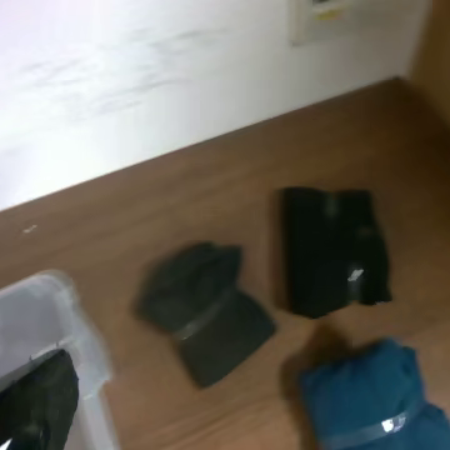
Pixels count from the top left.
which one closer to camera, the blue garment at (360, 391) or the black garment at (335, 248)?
blue garment
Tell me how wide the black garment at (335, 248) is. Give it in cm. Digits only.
12.6
